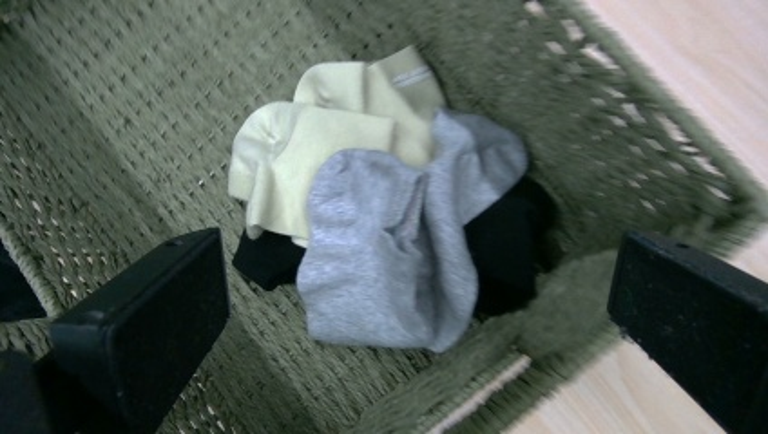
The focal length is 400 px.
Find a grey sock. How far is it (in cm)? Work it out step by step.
Position in the image: (388, 275)
Edge pixels: (357, 344), (442, 112)
Size in the image = sqrt((442 - 357)**2 + (344 - 112)**2) = 247 px
Physical size ~ 13.5 cm
Distance from the camera = focal length * physical size / size in the image = 400 * 13.5 / 247 = 21.9 cm
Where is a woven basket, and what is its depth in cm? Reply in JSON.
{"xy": [136, 78], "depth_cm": 27.7}
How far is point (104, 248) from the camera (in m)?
0.259
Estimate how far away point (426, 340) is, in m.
0.195
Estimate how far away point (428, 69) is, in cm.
24.2
